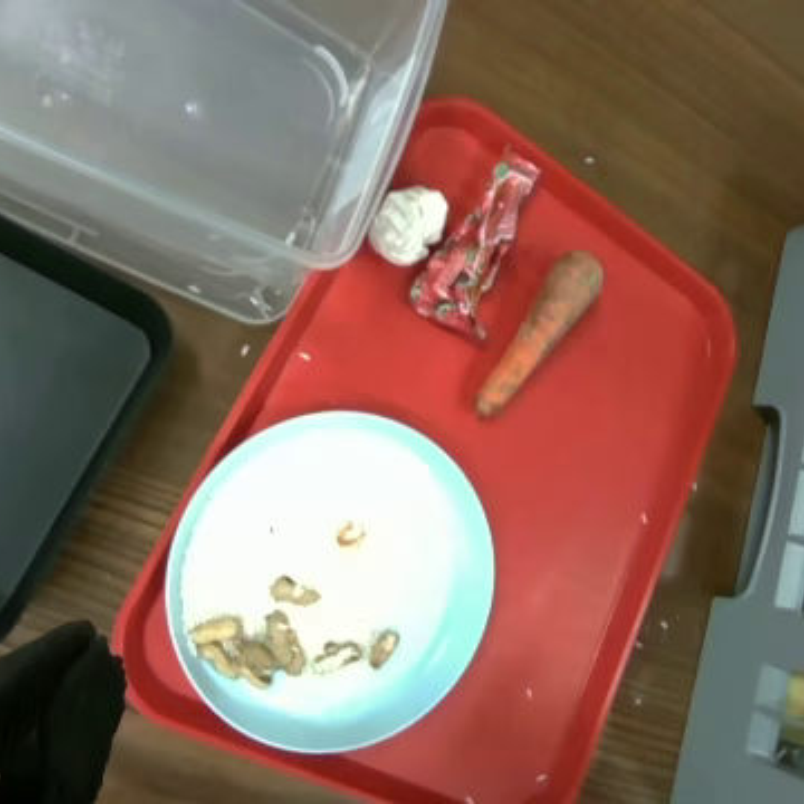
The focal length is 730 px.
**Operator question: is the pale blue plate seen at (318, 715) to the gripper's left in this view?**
yes

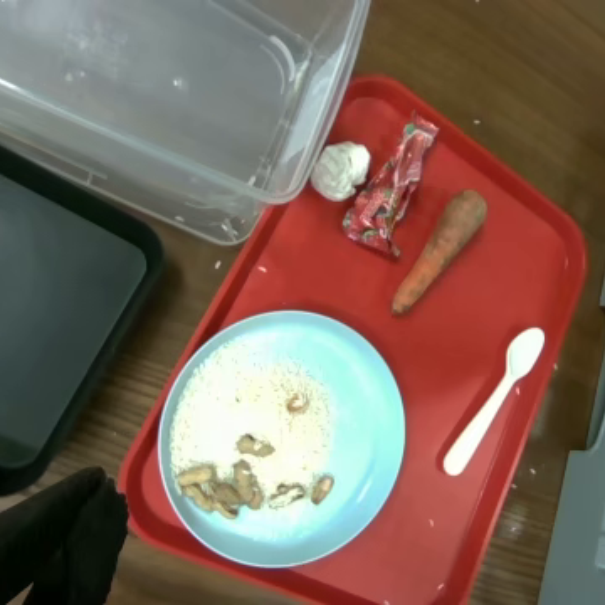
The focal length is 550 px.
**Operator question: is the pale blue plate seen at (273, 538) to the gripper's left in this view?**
yes

